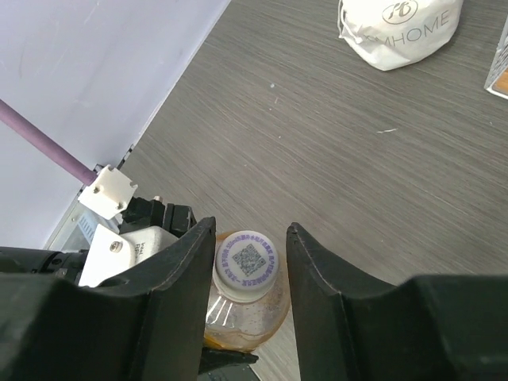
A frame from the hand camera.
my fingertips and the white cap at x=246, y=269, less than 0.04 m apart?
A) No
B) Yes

B

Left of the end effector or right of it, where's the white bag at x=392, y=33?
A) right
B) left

A

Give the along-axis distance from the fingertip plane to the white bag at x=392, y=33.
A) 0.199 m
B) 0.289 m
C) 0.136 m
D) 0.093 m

B

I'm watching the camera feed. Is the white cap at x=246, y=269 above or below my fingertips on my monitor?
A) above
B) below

B

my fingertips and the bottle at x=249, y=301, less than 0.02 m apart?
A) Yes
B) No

B

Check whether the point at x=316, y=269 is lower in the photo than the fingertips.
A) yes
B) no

A

